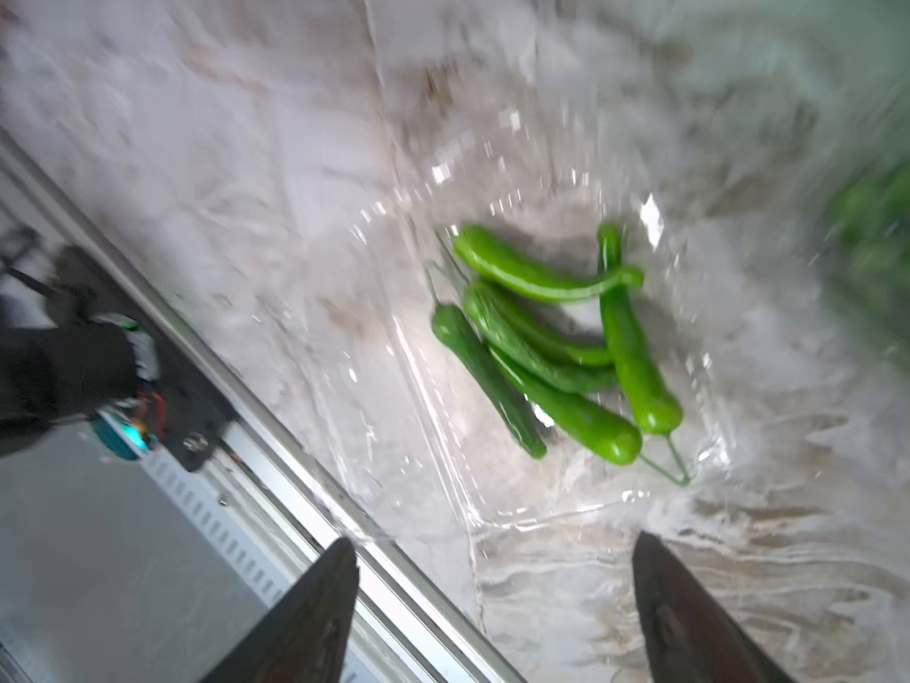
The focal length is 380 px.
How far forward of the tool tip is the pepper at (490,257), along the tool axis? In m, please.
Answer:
0.142 m
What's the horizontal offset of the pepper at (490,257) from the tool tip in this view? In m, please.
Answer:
left by 0.005 m
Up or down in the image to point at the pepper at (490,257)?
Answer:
up
